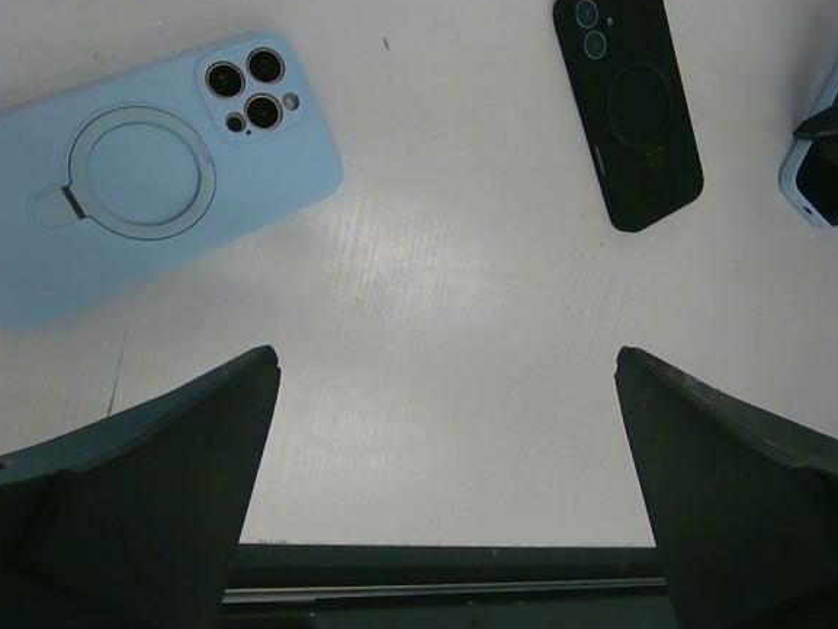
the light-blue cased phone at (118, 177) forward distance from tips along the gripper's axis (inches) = 4.2
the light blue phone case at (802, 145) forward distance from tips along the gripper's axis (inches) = 10.4
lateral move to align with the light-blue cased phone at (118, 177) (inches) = 5.5 to the left
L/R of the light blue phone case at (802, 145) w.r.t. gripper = right
